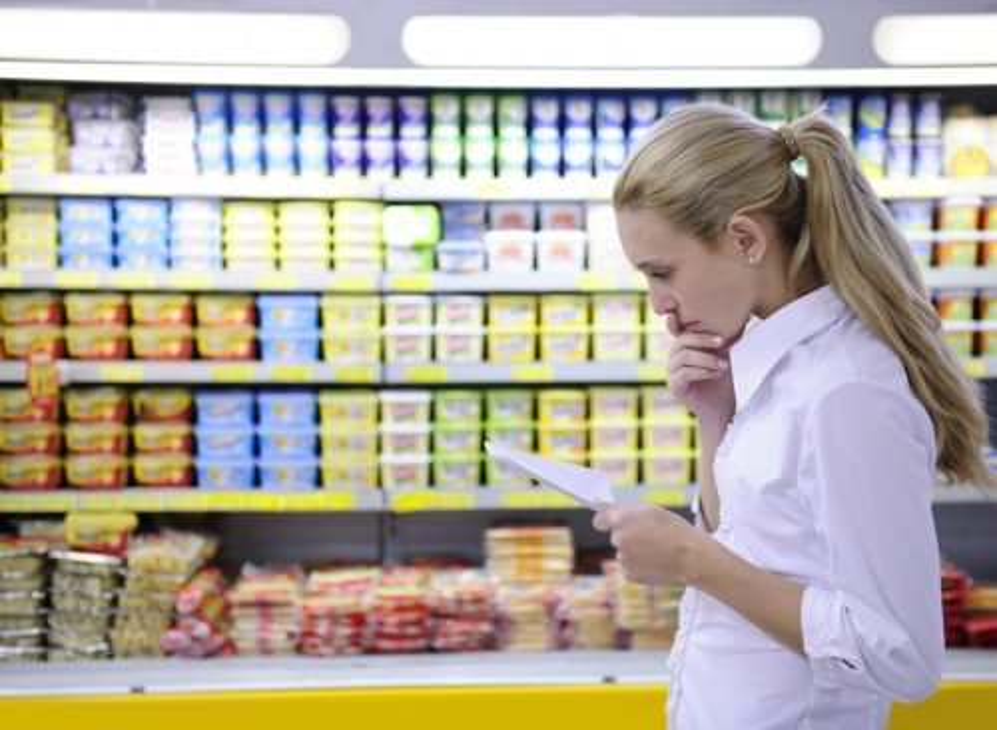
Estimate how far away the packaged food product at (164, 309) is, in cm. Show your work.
Endpoints: (130, 309), (192, 309)
Physical size ≈ 19.1 cm
Size in the image = 192 - 130 = 62 px
Focal length ≈ 1070 px
Distance = focal length × physical size / size in the image = 1070 × 19.1 / 62 = 329.6 cm
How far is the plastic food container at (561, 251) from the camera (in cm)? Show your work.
Endpoints: (535, 251), (586, 251)
Physical size ≈ 15.5 cm
Size in the image = 586 - 535 = 51 px
Distance = focal length × physical size / size in the image = 1070 × 15.5 / 51 = 325.2 cm
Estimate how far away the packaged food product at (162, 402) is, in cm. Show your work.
Endpoints: (131, 404), (193, 404)
Physical size ≈ 19.1 cm
Size in the image = 193 - 131 = 62 px
Distance = focal length × physical size / size in the image = 1070 × 19.1 / 62 = 329.6 cm
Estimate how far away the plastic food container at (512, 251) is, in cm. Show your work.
Endpoints: (485, 251), (534, 251)
Physical size ≈ 14.8 cm
Size in the image = 534 - 485 = 49 px
Distance = focal length × physical size / size in the image = 1070 × 14.8 / 49 = 323.2 cm
